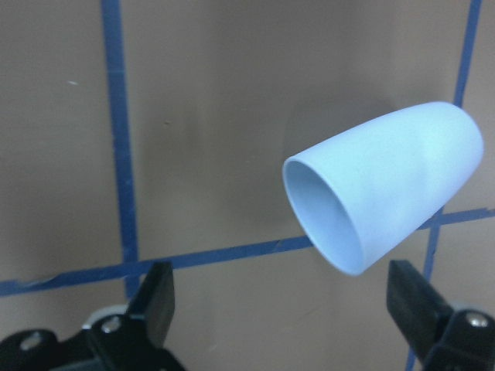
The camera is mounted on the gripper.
So if I just push forward from here, do I pass within 0.98 inches of the cup? Answer yes or no. No
i need the depth for the cup
Roughly is fine. 7 inches
